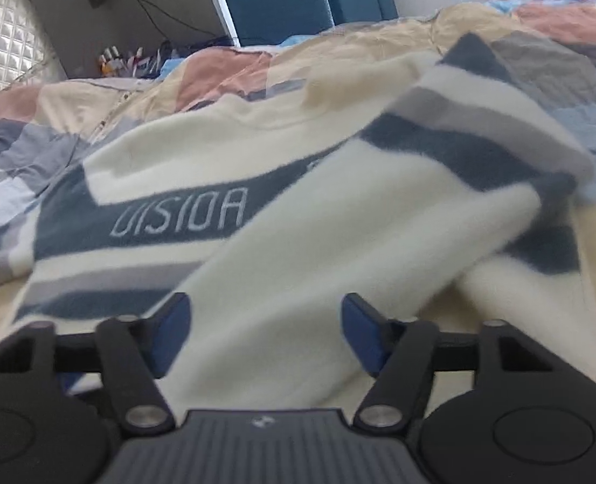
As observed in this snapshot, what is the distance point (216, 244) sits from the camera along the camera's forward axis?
328 mm

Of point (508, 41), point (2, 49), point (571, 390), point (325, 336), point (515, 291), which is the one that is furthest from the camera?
point (2, 49)

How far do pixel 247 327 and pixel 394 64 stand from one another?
1.070 ft

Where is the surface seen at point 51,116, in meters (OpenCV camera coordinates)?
(-0.519, -0.260, 0.699)

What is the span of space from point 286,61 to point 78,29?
1057 millimetres

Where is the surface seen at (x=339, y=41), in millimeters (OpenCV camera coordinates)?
(77, -343, 626)

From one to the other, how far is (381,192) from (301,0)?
4.098ft

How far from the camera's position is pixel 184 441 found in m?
0.052

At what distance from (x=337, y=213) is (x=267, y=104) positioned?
0.317 metres

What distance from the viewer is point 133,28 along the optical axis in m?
1.330

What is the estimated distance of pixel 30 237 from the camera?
0.403 meters

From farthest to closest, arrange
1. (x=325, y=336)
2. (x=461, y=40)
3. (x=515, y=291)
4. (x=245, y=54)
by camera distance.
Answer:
(x=245, y=54)
(x=461, y=40)
(x=325, y=336)
(x=515, y=291)

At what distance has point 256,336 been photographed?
227 millimetres

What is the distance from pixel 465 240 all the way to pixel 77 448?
0.198 metres

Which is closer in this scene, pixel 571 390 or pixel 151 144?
pixel 571 390

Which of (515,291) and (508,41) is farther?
(508,41)

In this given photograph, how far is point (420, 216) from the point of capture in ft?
0.734

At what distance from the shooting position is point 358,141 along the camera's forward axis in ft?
0.933

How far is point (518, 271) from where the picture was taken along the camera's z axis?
18.6cm

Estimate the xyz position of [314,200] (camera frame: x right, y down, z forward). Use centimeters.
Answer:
(1.1, -2.7, 25.5)

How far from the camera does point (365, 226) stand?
0.760 feet

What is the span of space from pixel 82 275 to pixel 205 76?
0.466 meters

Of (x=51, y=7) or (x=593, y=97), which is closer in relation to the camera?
(x=593, y=97)
